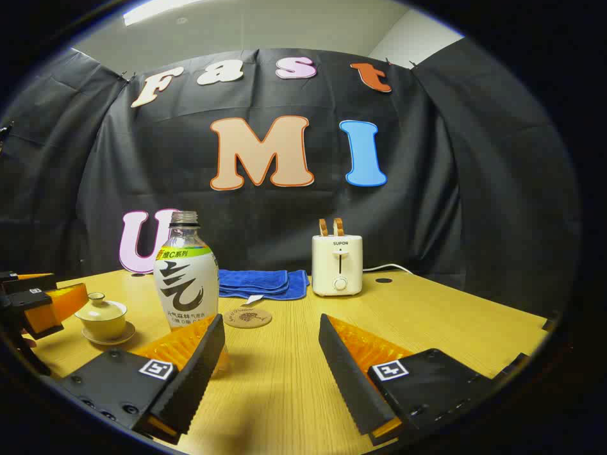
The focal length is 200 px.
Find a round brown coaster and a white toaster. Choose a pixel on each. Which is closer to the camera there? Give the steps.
Round brown coaster: pixel (245, 318), depth ≈ 34.4 cm
White toaster: pixel (336, 248), depth ≈ 44.5 cm
Comparison: 34.4 < 44.5
Closer to the camera: round brown coaster
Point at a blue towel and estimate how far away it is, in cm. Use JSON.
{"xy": [297, 277], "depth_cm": 59.4}
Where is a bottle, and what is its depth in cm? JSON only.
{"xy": [186, 266], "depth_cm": 14.6}
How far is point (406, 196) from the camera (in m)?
0.636
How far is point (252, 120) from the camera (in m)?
0.700
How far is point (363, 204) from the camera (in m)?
0.668
